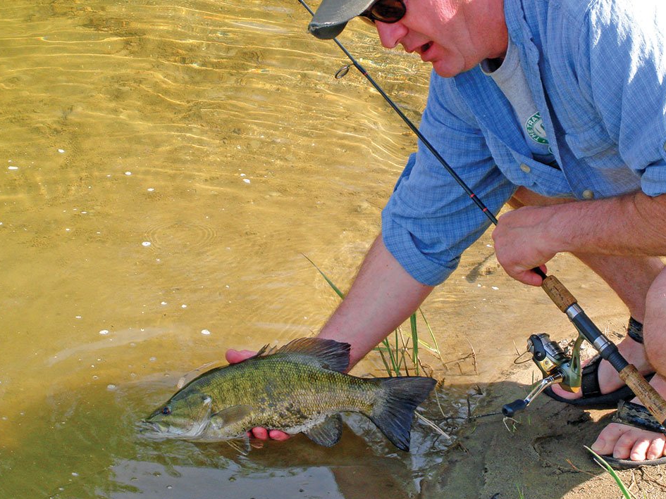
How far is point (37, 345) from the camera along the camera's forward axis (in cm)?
389

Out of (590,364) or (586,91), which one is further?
(590,364)

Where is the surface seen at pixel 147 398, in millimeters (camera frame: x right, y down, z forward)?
(-766, 617, 3675)

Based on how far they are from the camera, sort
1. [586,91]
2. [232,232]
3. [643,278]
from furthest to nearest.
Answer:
[232,232], [643,278], [586,91]

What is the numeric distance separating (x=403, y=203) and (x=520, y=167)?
0.57 metres

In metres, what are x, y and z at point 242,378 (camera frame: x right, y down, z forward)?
(-0.33, 0.47, 3.27)

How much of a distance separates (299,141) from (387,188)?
2.26ft

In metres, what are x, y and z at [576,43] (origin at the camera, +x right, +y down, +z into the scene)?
(0.71, -0.60, 2.58)

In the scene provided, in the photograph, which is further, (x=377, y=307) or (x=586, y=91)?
(x=377, y=307)

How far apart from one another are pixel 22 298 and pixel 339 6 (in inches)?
90.1

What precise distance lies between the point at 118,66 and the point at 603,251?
400 centimetres

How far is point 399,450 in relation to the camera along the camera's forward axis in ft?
11.4

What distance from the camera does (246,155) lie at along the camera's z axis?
5282 millimetres

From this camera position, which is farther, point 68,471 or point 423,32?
point 68,471

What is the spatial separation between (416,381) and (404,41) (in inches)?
46.8

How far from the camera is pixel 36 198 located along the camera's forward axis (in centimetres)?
472

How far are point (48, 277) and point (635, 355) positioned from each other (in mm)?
2664

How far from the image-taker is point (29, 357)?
3826 millimetres

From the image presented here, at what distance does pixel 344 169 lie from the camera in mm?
5272

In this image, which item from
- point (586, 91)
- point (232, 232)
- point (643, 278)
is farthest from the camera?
point (232, 232)

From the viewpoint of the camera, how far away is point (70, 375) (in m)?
3.76

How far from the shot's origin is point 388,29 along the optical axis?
8.93ft

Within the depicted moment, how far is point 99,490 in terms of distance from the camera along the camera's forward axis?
323cm
